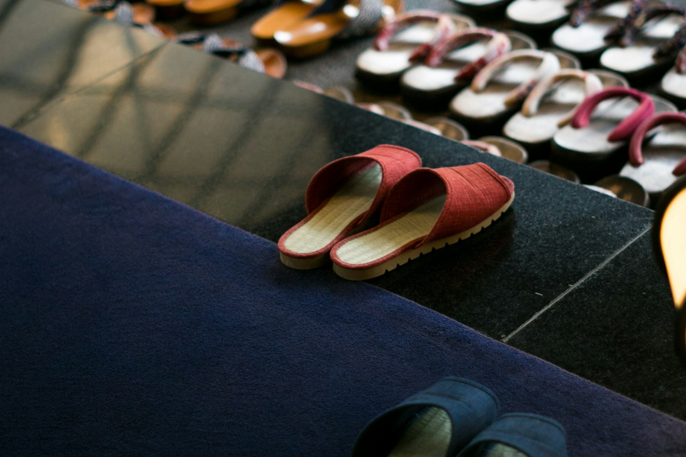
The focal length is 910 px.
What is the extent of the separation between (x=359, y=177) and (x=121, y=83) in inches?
30.1

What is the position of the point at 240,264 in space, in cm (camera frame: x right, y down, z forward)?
(-18, 6, 160)

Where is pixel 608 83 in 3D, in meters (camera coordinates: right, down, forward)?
(0.64, -0.35, 2.17)

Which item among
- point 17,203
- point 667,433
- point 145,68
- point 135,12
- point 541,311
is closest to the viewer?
point 667,433

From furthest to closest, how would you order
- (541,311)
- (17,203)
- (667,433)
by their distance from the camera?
(17,203) → (541,311) → (667,433)

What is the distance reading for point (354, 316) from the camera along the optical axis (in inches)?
57.4

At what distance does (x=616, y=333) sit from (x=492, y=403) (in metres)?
0.30

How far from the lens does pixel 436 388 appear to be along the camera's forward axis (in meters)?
1.20

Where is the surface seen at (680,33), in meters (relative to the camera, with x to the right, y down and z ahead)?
(0.83, -0.48, 2.21)

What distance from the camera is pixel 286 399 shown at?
1.34m

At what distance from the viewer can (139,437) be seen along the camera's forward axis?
132 cm

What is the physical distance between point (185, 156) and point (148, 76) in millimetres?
353

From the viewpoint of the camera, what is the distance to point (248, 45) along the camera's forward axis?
2.74 metres

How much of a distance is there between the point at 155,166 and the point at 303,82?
771 millimetres

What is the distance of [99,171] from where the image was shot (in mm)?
1875

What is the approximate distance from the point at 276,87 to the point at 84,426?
97 cm

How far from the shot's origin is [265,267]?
158 centimetres

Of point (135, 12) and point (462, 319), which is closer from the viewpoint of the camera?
point (462, 319)

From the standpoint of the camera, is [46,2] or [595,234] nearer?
[595,234]

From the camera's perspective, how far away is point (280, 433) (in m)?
1.29

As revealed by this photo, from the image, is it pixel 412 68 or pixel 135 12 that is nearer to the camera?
pixel 412 68

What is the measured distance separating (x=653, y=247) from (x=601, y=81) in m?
1.28

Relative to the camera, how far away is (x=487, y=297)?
4.83 ft
